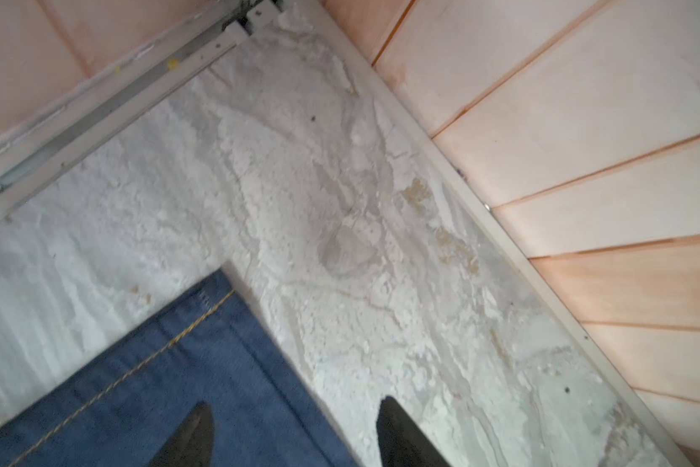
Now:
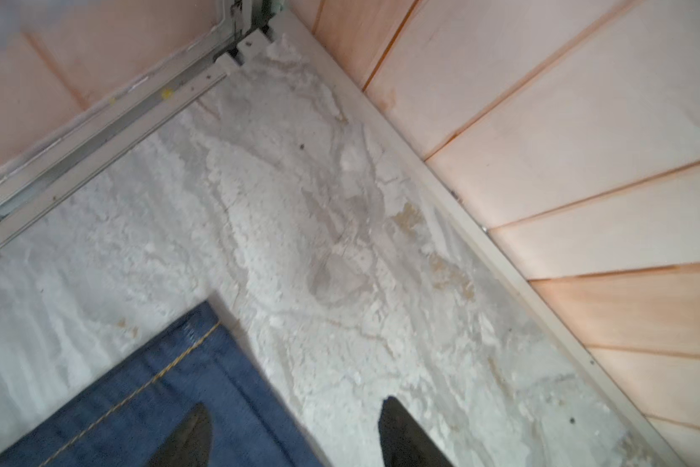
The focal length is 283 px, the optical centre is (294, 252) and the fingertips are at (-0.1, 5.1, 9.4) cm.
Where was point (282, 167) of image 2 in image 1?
[293, 139]
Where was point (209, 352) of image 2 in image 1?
[224, 319]
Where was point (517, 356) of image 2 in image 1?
[518, 329]
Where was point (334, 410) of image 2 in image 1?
[343, 377]
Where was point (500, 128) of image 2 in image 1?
[508, 104]
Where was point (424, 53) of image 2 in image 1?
[436, 26]
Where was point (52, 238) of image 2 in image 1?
[63, 203]
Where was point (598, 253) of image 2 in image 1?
[598, 229]
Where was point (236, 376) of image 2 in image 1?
[250, 343]
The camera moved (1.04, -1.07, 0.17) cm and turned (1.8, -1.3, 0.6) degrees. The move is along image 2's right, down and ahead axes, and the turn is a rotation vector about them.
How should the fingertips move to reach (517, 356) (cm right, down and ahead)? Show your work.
In image 1: (518, 329)
Lens distortion: small, but non-square pixels can throw off triangulation
Depth: about 18.5 cm
Right of the camera: about 14.7 cm
Down from the camera: about 6.3 cm
Offset = (right, down, depth) - fingertips = (14.7, 6.3, 18.5) - (-0.1, 5.1, 9.4) = (14.8, 1.2, 9.1) cm
Between the fingers? no
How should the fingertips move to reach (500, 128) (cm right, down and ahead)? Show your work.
In image 1: (508, 104)
Lens distortion: small, but non-square pixels can throw off triangulation
Depth: about 16.1 cm
Right of the camera: about 11.8 cm
Down from the camera: about -6.6 cm
Offset = (right, down, depth) - fingertips = (11.8, -6.6, 16.1) - (-0.1, 5.1, 9.4) = (11.9, -11.7, 6.7) cm
Between the fingers? no
